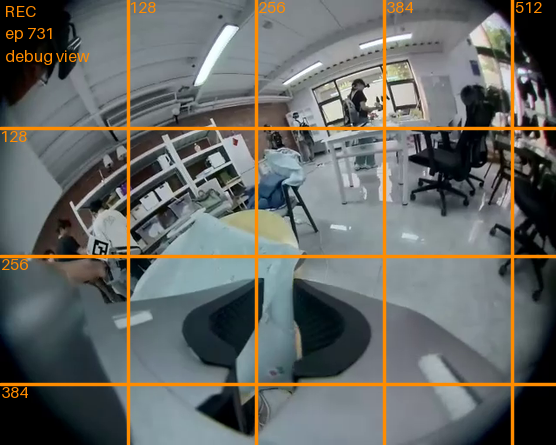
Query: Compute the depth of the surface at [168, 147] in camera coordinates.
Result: 5 ft.
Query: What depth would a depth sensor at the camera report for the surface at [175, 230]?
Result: Its depth is about 3 ft.
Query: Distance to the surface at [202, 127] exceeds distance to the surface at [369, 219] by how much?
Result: About 5 ft.
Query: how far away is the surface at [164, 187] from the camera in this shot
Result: 6 ft from the camera.
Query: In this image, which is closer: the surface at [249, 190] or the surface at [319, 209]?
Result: That's the surface at [249, 190].
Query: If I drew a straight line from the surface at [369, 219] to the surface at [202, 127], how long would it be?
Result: It's about 12 ft.
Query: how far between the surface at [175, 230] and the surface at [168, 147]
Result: approx 6 ft
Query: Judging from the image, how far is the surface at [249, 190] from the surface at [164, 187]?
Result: Estimated: 6 ft.
